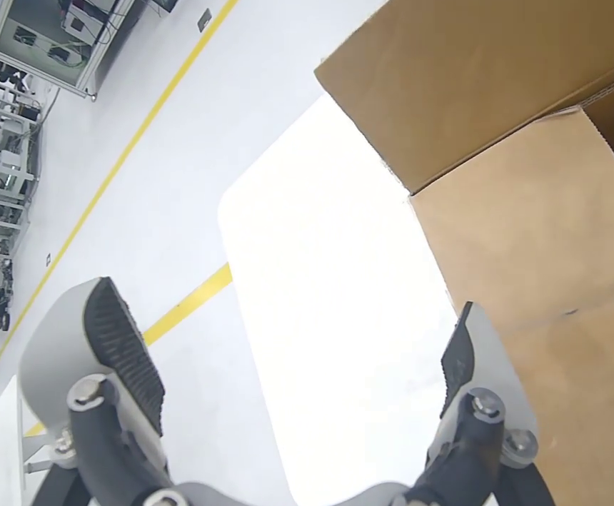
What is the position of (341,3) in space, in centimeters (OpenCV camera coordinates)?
(14.1, -102.1, 147.5)

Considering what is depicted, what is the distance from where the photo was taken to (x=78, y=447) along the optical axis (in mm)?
66

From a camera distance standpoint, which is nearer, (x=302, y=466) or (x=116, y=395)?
(x=116, y=395)

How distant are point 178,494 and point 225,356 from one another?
5.058 ft

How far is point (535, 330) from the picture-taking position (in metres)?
0.208

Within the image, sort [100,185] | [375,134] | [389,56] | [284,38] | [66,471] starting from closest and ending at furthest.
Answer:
[66,471] < [389,56] < [375,134] < [284,38] < [100,185]

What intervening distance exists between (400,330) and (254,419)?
111.7 centimetres

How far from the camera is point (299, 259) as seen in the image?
0.547 meters

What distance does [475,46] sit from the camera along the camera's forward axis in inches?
8.00

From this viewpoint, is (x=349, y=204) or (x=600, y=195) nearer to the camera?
(x=600, y=195)

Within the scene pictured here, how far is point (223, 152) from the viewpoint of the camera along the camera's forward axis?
179.1 centimetres

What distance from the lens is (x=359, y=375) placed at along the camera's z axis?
1.461 feet

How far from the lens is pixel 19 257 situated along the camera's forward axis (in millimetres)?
4101

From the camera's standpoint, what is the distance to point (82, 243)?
2.804 metres

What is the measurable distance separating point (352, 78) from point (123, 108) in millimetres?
3101

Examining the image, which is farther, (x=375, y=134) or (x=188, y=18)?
(x=188, y=18)

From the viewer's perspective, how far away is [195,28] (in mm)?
2208

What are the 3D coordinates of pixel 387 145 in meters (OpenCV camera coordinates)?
(0.054, -0.072, 0.240)

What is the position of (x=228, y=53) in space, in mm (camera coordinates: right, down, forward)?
(-425, -1078, 1924)

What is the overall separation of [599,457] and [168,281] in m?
1.968

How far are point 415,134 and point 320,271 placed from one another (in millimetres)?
305

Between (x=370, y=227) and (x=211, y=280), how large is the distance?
1318 mm

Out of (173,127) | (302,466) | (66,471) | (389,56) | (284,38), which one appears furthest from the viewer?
(173,127)
